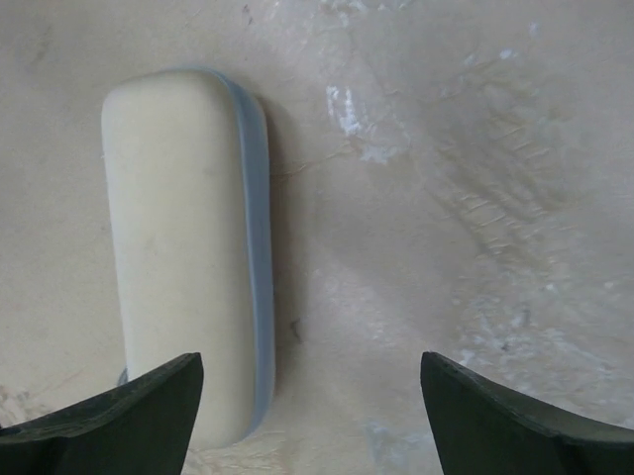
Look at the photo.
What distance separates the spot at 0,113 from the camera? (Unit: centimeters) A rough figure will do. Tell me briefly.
I'd say 28 cm.
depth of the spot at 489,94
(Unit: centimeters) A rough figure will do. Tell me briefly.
I'd estimate 18 cm.
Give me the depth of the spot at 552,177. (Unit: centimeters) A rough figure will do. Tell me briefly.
About 18 cm.
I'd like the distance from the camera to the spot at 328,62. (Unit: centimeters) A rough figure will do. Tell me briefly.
The camera is 20 cm from the spot at 328,62.
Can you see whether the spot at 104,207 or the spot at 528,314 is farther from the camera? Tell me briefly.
It's the spot at 104,207.
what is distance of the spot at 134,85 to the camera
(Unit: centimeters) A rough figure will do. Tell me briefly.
18 cm, roughly.
